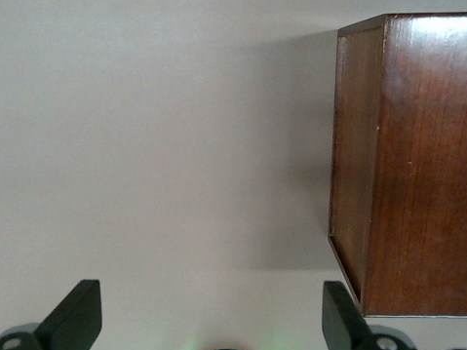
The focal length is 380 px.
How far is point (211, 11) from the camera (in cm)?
57.4
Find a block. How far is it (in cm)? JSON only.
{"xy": [437, 202], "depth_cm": 41.5}
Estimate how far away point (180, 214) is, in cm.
65.9
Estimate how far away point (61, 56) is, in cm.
59.9
